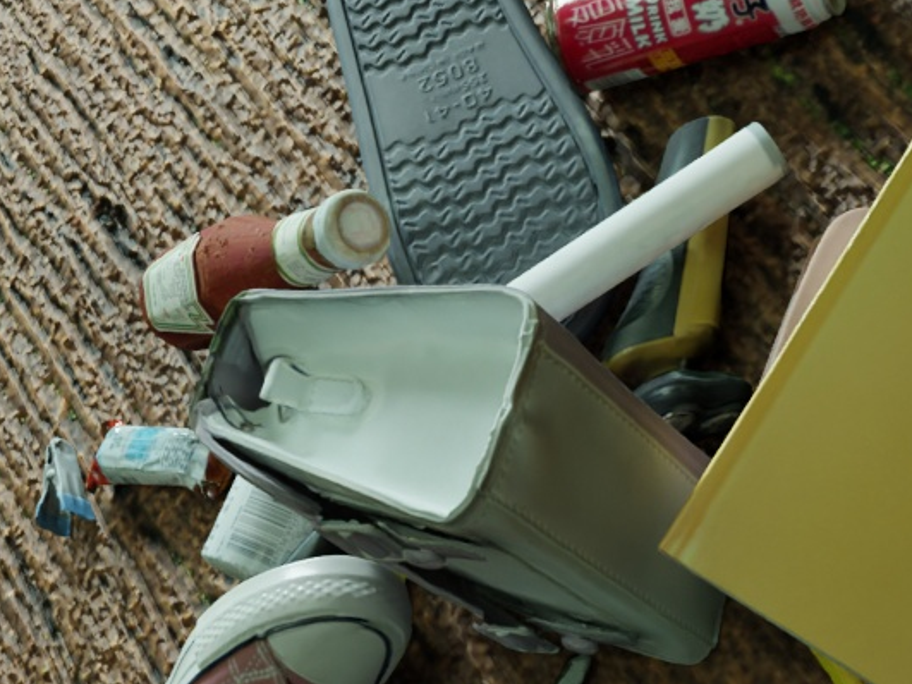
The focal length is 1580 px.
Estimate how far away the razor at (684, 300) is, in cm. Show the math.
Edges: (682, 124), (700, 447)
Physical size across the view ≈ 14.3 cm
Apparent size = √((700 − 682)² + (447 − 124)²) = 324 px
Depth = focal length × physical size / apparent size = 1580 × 14.3 / 324 = 69.7 cm
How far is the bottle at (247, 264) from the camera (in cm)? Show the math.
Edges: (146, 321), (381, 203)
Physical size across the view ≈ 12.9 cm
Apparent size = √((381 − 146)² + (321 − 203)²) = 263 px
Depth = focal length × physical size / apparent size = 1580 × 12.9 / 263 = 77.5 cm
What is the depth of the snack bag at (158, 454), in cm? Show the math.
Edges: (85, 468), (232, 477)
Physical size across the view ≈ 7.8 cm
Apparent size = √((232 − 85)² + (477 − 468)²) = 147 px
Depth = focal length × physical size / apparent size = 1580 × 7.8 / 147 = 83.8 cm
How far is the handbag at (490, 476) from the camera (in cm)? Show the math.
Edges: (223, 313), (723, 611)
Physical size across the view ≈ 22.8 cm
Apparent size = √((723 − 223)² + (611 − 313)²) = 582 px
Depth = focal length × physical size / apparent size = 1580 × 22.8 / 582 = 61.9 cm
